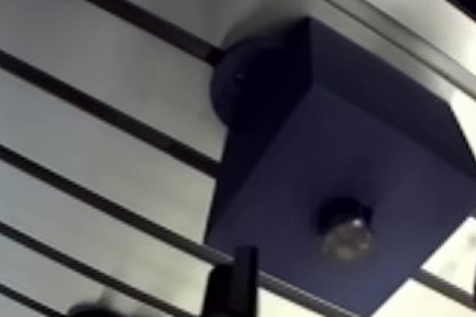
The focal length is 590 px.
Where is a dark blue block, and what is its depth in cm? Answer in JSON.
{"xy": [344, 134], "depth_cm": 18.3}
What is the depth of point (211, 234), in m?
0.207
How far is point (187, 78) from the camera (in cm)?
24.9
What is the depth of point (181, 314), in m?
0.340
